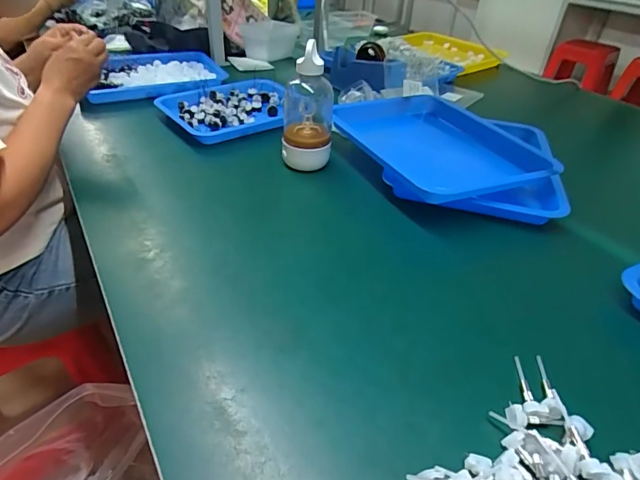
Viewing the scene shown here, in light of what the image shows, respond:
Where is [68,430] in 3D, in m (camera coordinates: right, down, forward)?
(-0.410, 0.310, 0.665)

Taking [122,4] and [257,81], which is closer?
[257,81]

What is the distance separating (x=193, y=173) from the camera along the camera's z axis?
0.694 m

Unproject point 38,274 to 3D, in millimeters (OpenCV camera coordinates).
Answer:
(-439, 54, 633)

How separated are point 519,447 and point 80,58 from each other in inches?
28.42

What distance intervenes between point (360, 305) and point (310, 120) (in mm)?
356

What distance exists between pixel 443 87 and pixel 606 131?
20.71 inches

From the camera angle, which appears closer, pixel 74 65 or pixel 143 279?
pixel 143 279

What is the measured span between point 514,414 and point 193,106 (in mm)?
740

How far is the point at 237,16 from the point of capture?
3.736 ft

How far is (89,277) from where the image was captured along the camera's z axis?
0.703 meters

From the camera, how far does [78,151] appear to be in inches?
29.17

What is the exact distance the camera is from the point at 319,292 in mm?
466

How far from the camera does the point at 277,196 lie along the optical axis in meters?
0.633

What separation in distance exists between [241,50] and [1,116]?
764 mm

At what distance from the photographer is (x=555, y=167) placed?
2.075ft

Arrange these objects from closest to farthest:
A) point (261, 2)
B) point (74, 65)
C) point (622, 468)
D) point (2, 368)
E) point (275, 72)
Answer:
point (622, 468), point (74, 65), point (2, 368), point (275, 72), point (261, 2)

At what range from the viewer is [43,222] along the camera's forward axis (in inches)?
25.93

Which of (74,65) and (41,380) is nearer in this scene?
(74,65)

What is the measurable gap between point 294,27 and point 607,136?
0.948m

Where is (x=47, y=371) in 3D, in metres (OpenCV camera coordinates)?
(-0.735, 0.355, 1.099)

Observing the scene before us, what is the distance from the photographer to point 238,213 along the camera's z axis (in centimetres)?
59.7

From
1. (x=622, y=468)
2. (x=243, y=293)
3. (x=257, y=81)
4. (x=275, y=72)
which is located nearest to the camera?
(x=622, y=468)
